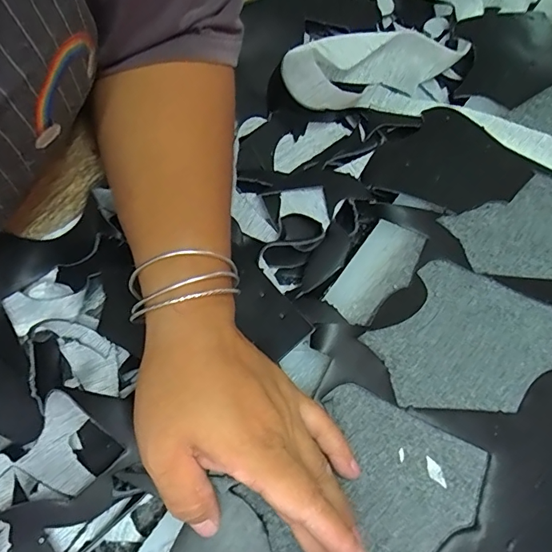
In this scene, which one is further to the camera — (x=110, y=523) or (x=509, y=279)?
(x=509, y=279)

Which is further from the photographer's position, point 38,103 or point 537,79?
point 537,79

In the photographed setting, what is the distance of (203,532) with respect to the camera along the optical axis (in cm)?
23.3

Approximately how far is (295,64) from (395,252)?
6.37 inches

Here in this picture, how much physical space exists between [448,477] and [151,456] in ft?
0.585

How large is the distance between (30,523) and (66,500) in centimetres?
2.1

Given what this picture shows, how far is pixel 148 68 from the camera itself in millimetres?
262

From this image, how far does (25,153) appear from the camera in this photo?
224 millimetres

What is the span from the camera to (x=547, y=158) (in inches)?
14.43

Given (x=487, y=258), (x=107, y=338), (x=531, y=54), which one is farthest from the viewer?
(x=531, y=54)

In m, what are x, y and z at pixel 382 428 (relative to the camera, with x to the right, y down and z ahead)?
(0.067, 0.096, 0.281)

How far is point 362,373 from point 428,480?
0.241ft

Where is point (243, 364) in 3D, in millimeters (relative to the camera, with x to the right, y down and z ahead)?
(-18, 49, 245)

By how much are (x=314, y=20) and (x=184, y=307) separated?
11.84 inches

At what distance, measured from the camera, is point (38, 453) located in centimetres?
26.3

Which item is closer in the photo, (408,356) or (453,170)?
(408,356)

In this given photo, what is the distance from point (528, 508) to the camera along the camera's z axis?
265 mm

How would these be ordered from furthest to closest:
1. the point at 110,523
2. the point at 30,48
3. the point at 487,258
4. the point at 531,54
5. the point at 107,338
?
the point at 531,54
the point at 487,258
the point at 107,338
the point at 110,523
the point at 30,48

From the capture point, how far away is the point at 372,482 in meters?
0.269

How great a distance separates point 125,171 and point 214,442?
16.2cm

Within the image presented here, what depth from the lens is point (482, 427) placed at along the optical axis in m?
0.284

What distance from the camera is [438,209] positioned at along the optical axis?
0.344 metres

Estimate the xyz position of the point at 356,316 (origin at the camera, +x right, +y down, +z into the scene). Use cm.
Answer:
(5.6, 2.8, 31.0)
